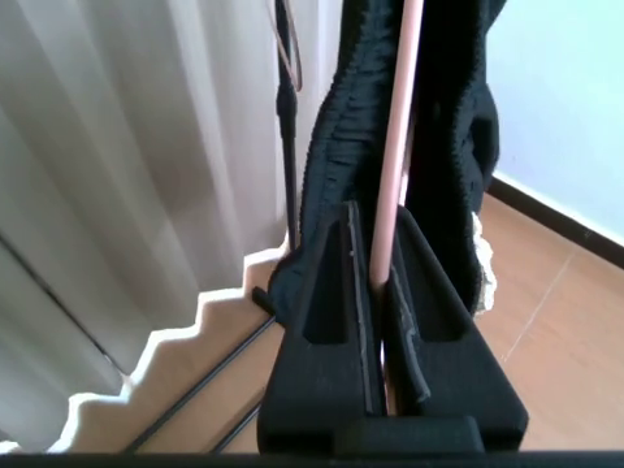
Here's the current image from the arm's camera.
How far away does the spot at [130, 424] sit from the point where this was shot? Answer in a sentence.
Answer:
The estimated depth of the spot at [130, 424] from the camera is 120 centimeters.
Estimate the distance between the camera and the spot at [510, 91]. Answer in a sentence.
Answer:
The spot at [510, 91] has a depth from the camera of 140 centimeters.
Check whether the distance from the camera to the spot at [225, 332] is below 90 centimeters. Return a boolean.
Answer:
False
between the spot at [164, 430] and the spot at [553, 172] which is further from camera
Answer in a sentence.
Answer:
Between the spot at [553, 172] and the spot at [164, 430], the one that lies farther from the camera is the spot at [553, 172].
How far is the spot at [510, 91] away from the spot at [164, 430]? Answer in a sentence.
Answer:
The spot at [510, 91] and the spot at [164, 430] are 151 centimeters apart.
At what distance from the camera does the spot at [541, 55] appear? Answer in a sentence.
Answer:
Relative to the camera, the spot at [541, 55] sits at a depth of 126 centimeters.
